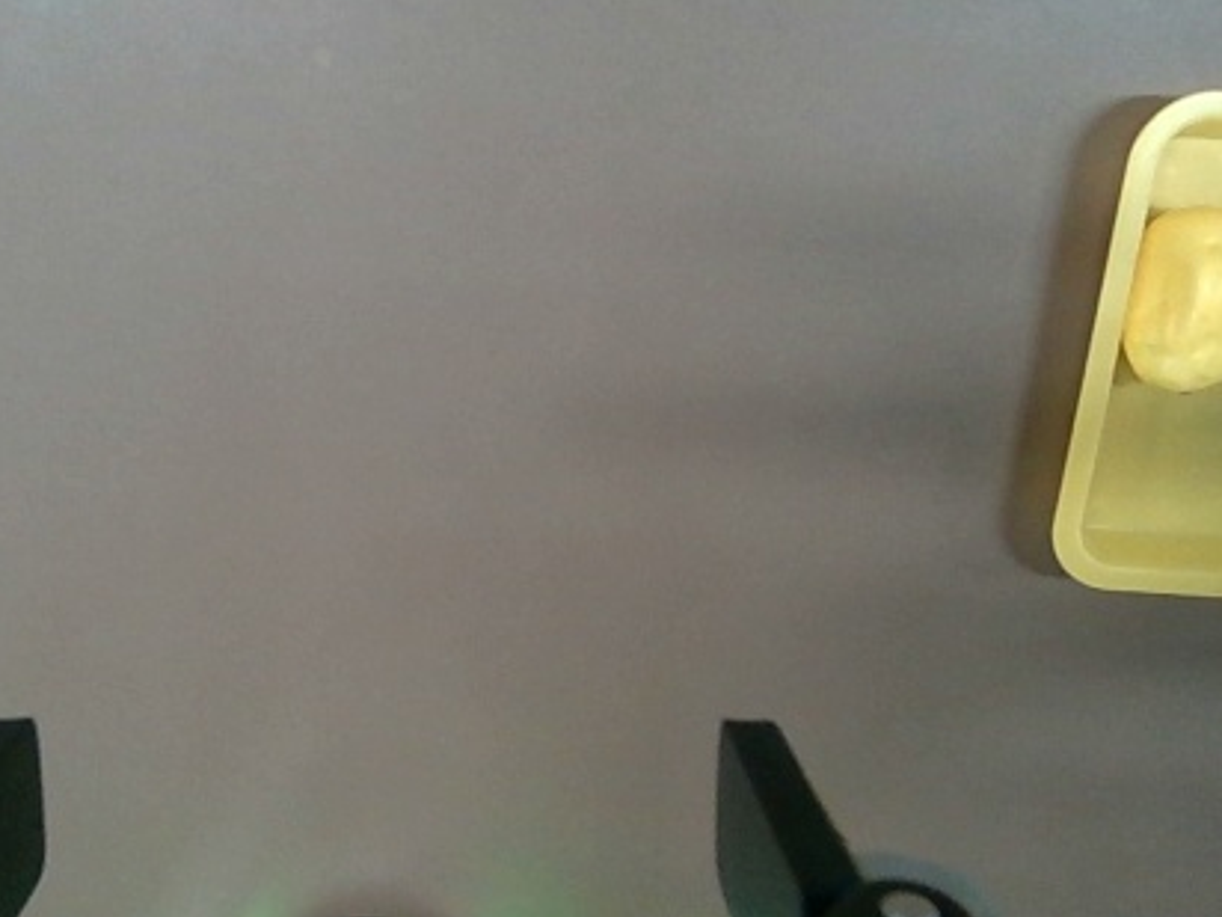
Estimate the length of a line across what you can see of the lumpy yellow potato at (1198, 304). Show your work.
Real size ≈ 8.8 cm
Opposite edges: (1182, 389), (1218, 208)
Size in pixels = √((1218 - 1182)² + (389 - 208)²) = 185 px
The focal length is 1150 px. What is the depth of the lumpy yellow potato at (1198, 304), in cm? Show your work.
Depth = focal length × real size / size in pixels = 1150 × 8.8 / 185 = 54.7 cm
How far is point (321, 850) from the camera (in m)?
0.697
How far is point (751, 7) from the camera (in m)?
0.563
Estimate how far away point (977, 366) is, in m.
0.600
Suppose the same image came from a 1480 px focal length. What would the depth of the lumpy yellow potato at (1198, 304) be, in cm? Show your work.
Depth = focal length × real size / size in pixels = 1480 × 8.8 / 185 = 70.4 cm
